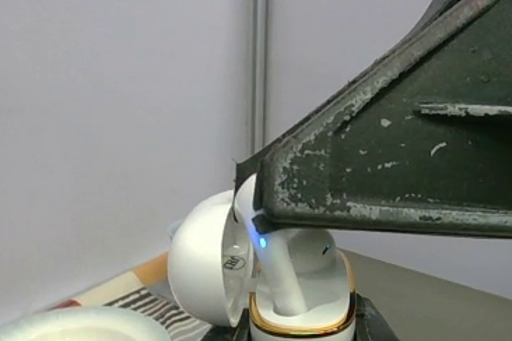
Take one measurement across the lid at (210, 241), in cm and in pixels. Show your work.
Actual span ≈ 2.6 cm
Endpoints: (210, 197), (210, 323)
Span in pixels = 323 − 197 = 126 px
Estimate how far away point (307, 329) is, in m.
0.104
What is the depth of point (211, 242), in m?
0.103
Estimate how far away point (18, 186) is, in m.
0.668
